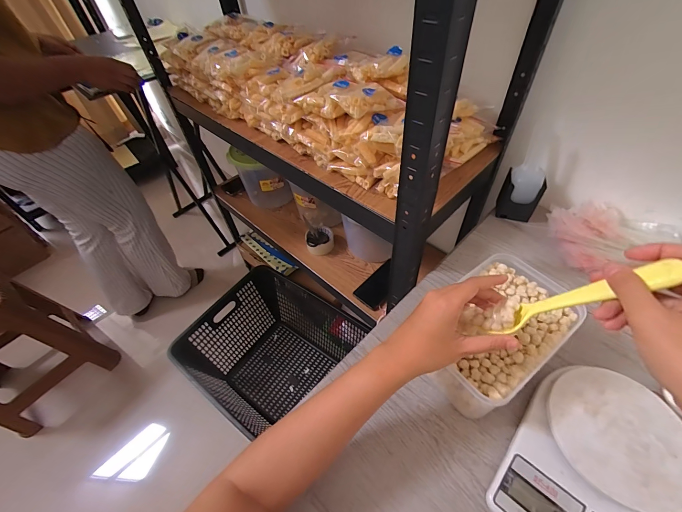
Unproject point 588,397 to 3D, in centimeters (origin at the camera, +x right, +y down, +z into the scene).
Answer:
(28.9, 16.6, 35.0)

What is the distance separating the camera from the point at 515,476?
32.2cm

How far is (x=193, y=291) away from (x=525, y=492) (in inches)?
64.66

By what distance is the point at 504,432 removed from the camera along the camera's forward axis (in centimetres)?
36.6

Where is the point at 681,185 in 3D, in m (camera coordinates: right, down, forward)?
(0.526, -0.110, 0.462)

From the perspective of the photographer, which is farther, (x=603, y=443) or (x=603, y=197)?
(x=603, y=197)

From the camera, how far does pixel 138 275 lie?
4.483ft

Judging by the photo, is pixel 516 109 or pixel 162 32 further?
pixel 162 32

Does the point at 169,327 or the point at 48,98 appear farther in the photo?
the point at 169,327

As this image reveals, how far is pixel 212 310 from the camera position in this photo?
3.559 feet

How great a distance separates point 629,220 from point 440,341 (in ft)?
1.639

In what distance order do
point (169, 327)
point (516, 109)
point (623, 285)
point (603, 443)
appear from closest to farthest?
point (623, 285) → point (603, 443) → point (516, 109) → point (169, 327)

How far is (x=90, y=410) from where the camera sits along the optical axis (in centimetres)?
121.9

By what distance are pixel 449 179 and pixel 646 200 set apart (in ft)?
1.066

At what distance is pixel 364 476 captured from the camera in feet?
1.126

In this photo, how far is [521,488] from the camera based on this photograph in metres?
0.316

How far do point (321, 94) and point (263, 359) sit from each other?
110.3cm

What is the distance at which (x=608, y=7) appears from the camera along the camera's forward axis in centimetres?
41.2

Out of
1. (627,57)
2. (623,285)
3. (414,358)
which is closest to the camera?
(623,285)

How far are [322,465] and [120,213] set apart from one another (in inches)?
52.62

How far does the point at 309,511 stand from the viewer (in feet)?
1.064

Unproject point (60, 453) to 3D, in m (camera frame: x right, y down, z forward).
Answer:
(-1.166, 0.824, 1.244)

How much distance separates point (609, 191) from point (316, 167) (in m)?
0.535
